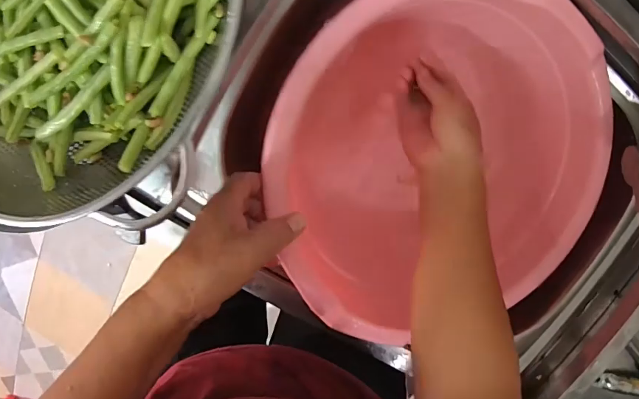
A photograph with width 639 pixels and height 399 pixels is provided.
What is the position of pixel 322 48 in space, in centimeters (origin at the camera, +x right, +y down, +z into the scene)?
(0.2, -11.4, 33.2)

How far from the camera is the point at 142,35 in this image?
274 mm

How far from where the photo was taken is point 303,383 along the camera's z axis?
365 millimetres

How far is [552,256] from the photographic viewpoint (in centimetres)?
48.8

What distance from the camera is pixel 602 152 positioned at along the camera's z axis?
440mm

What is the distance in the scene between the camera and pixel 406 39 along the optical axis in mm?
498

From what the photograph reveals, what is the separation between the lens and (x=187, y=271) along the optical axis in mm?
278

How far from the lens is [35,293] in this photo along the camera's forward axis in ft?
4.135

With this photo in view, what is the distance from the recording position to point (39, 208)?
289mm

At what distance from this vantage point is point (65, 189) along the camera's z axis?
31.2cm

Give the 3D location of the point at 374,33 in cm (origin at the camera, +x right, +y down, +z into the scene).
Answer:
(6.1, -19.0, 49.6)
